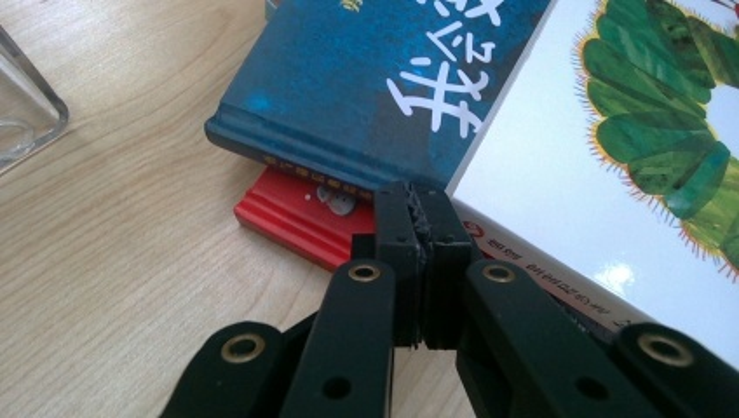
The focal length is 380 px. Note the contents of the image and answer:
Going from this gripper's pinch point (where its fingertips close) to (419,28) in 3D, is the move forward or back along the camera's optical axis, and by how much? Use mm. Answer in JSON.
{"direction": "forward", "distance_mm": 26}

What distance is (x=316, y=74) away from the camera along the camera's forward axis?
121mm

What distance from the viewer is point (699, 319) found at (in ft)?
0.300

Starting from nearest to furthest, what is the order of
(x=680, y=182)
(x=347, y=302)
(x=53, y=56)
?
(x=347, y=302) < (x=680, y=182) < (x=53, y=56)

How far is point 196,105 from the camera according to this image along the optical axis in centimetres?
14.1

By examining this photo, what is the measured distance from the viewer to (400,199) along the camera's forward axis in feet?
0.300

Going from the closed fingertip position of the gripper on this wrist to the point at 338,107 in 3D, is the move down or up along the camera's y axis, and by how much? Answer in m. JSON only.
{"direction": "up", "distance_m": 0.038}

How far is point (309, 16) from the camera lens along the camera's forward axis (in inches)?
5.16

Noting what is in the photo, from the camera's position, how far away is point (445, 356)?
4.71 inches

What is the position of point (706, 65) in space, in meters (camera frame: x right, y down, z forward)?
(0.120, -0.051, 0.133)

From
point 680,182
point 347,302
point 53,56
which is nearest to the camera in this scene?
point 347,302

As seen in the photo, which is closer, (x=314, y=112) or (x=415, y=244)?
(x=415, y=244)

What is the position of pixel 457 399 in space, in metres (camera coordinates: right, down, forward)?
(0.028, 0.059, 0.115)

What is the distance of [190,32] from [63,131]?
62 millimetres

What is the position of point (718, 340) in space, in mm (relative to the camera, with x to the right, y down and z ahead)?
(84, 32, 90)

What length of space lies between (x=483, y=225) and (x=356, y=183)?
3.7 centimetres

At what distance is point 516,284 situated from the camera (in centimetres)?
6.8

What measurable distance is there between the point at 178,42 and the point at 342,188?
0.101 meters

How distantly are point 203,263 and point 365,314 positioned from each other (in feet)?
0.252

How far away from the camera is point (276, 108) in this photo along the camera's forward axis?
0.113m

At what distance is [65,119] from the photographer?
0.127 meters

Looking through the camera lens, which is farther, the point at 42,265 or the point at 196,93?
the point at 196,93

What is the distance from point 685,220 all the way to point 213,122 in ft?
0.441

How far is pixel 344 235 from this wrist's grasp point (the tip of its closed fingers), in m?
0.020

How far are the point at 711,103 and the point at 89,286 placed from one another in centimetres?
20.5

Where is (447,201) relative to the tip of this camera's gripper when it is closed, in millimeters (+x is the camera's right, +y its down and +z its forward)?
(8, -8, -22)

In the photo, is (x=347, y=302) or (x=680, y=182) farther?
(x=680, y=182)
